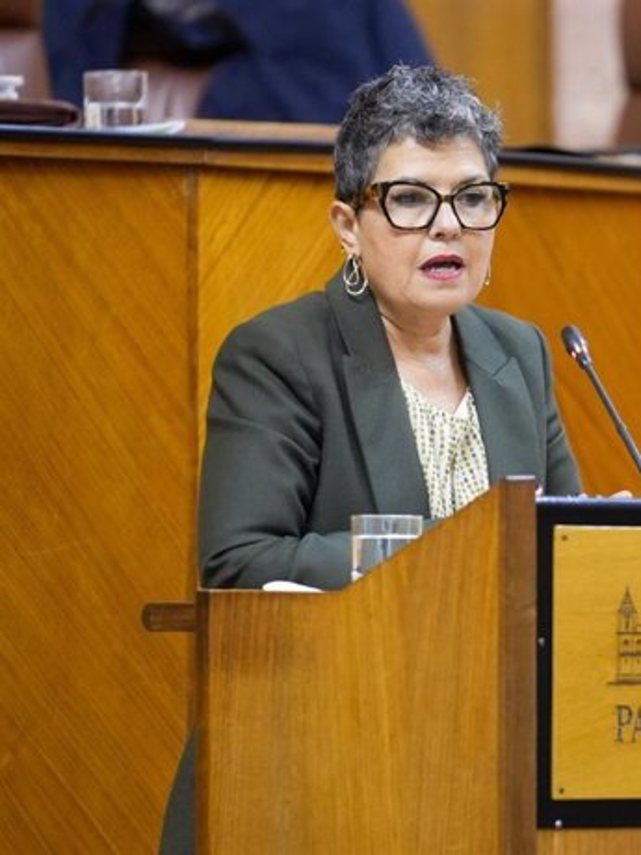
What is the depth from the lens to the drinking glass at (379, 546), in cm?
521.9
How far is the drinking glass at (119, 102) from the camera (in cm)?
810.9
